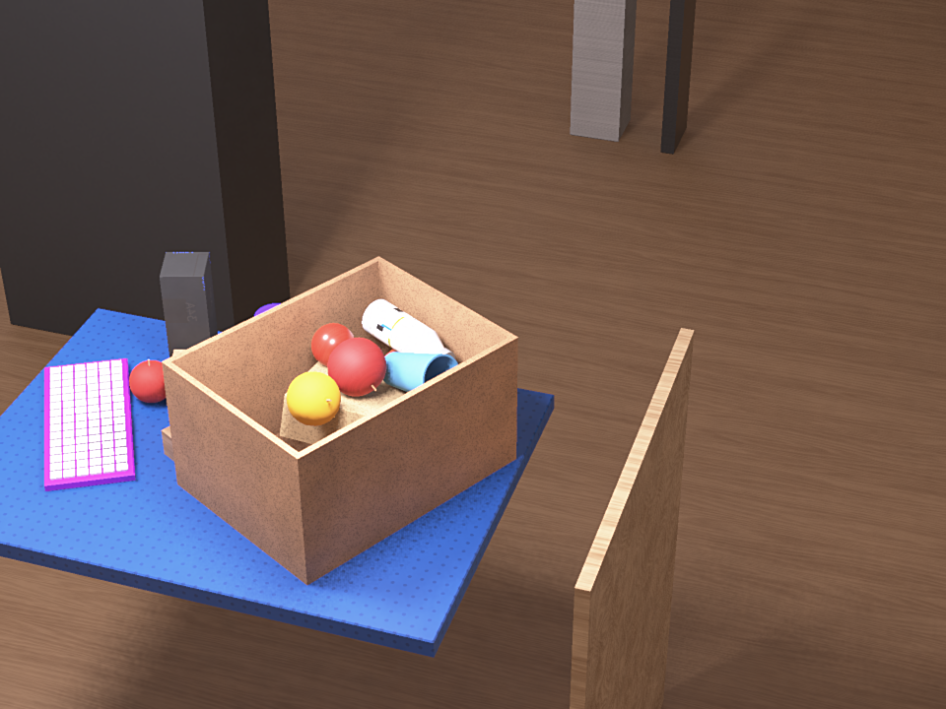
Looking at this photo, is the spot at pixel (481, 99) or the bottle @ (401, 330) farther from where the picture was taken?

the spot at pixel (481, 99)

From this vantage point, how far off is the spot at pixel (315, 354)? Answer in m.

approx. 2.57 m

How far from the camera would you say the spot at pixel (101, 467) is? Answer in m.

approx. 2.59 m

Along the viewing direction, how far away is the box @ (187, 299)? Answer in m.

approx. 2.69 m

